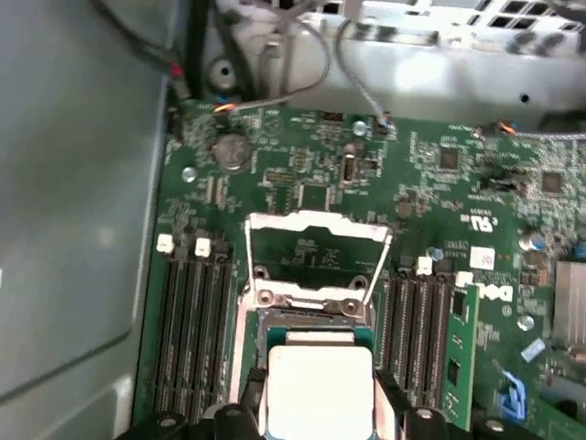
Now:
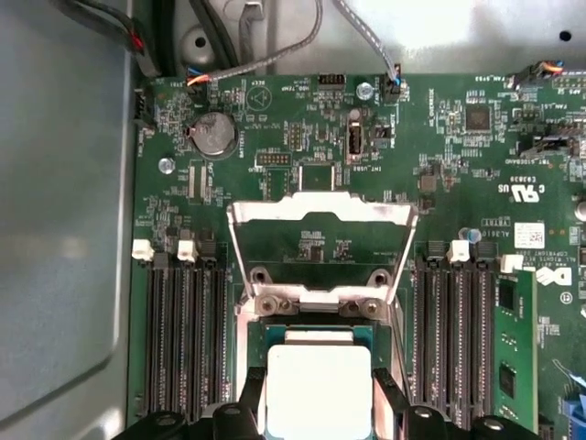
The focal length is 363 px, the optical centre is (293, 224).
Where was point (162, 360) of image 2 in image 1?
[172, 338]
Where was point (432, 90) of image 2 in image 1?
[414, 132]
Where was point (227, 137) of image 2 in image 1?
[243, 155]
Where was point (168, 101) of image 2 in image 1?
[195, 119]
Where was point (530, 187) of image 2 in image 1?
[485, 219]
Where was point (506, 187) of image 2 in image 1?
[467, 217]
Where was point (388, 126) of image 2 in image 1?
[376, 160]
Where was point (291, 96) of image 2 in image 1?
[299, 126]
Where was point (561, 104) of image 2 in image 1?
[515, 154]
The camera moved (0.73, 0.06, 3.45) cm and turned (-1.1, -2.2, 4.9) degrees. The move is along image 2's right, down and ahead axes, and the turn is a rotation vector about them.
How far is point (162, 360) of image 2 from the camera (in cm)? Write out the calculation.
Same point in image 1: (172, 338)
Lens distortion: small
Corrected for the turn = (172, 338) rotated by (1.1, 2.2, -4.9) degrees = (198, 338)
Disparity in x = 198 − 162 = 36 px
Pixels from centre = 198 − 293 = -95 px
Depth = (focal length × move right − pixels from centre × move ahead) / disparity = (363 × 0.73 − (-95) × 3.45) / 36 = (264.99 − (-327.75)) / 36 = 592.74 / 36 = 16.5 cm
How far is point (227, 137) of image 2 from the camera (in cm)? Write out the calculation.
Same point in image 1: (243, 155)
Lens distortion: small
Corrected for the turn = (243, 155) rotated by (1.1, 2.2, -4.9) degrees = (251, 152)
Disparity in x = 251 − 227 = 24 px
Pixels from centre = 251 − 293 = -42 px
Depth = (focal length × move right − pixels from centre × move ahead) / disparity = (363 × 0.73 − (-42) × 3.45) / 24 = (264.99 − (-144.9)) / 24 = 409.89 / 24 = 17.1 cm
